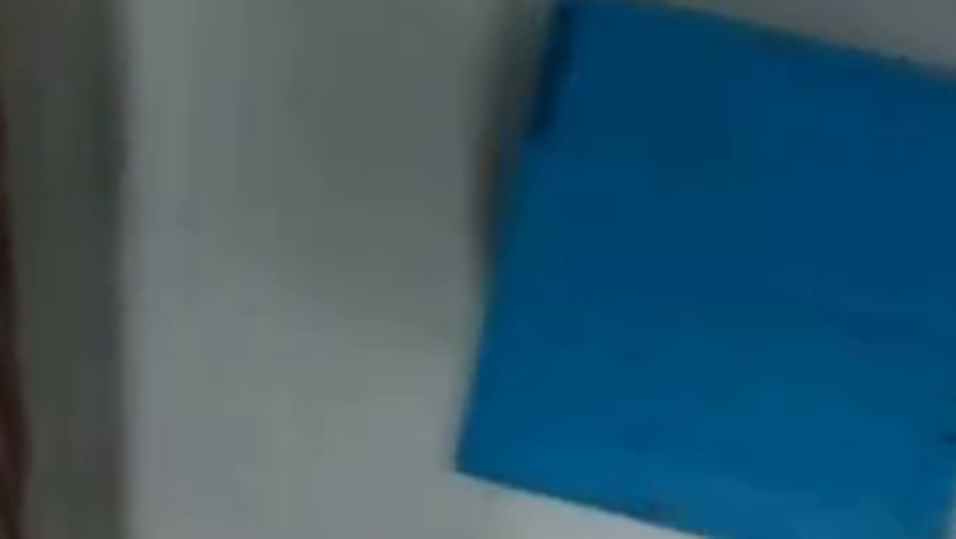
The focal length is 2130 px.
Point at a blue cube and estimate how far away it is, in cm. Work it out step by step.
Location: (761, 292)
Endpoints: (683, 529), (812, 38)
Size in the image = √((812 − 683)² + (529 − 38)²) = 508 px
Real size ≈ 5.0 cm
Distance = focal length × real size / size in the image = 2130 × 5.0 / 508 = 21.0 cm
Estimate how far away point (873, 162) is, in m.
0.206
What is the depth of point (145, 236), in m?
0.268
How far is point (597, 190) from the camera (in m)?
0.209
